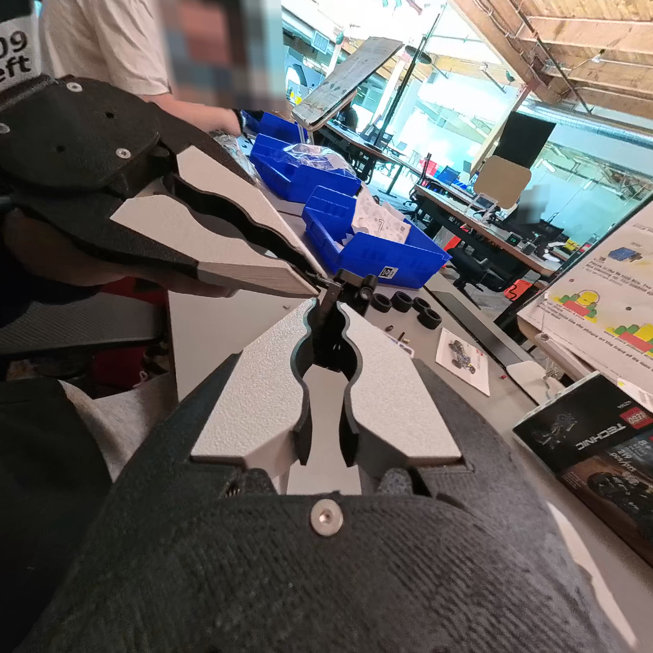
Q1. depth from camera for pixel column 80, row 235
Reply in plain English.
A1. The distance between the lens and pixel column 80, row 235 is 4.5 inches.

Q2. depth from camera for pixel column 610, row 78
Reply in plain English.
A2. The distance between the lens and pixel column 610, row 78 is 179.6 inches.

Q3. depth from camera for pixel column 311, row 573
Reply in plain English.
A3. The distance between the lens and pixel column 311, row 573 is 1.7 inches.

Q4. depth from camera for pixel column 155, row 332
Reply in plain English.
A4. The distance between the lens and pixel column 155, row 332 is 13.1 inches.

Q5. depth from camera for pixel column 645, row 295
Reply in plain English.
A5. The distance between the lens and pixel column 645, row 295 is 16.7 inches.

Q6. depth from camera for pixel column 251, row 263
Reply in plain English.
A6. The distance between the lens and pixel column 251, row 263 is 5.4 inches.

